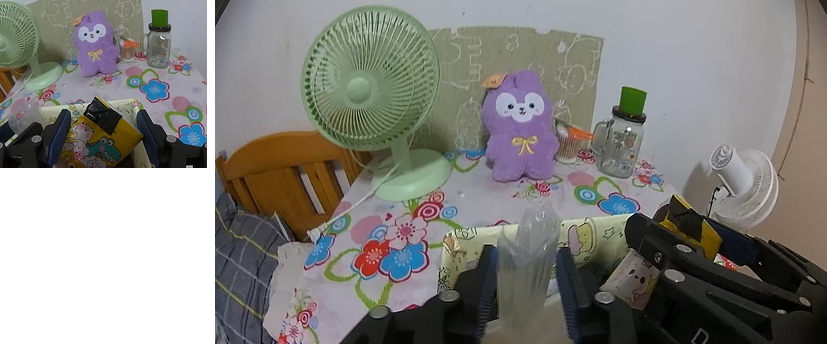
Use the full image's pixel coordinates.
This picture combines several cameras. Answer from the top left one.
In this image, the depth of pixel (x=152, y=144) is roughly 77 millimeters.
The distance from the camera to the yellow cartoon tissue pack at (x=91, y=151) is 95 millimeters.
Between pixel (x=166, y=141) and pixel (x=188, y=6), the object deeper in the scene is pixel (x=188, y=6).
As for pixel (x=55, y=65) and pixel (x=166, y=46), the farther away is pixel (x=55, y=65).
Of pixel (x=144, y=6) and pixel (x=129, y=149), the shallower in depth is pixel (x=129, y=149).
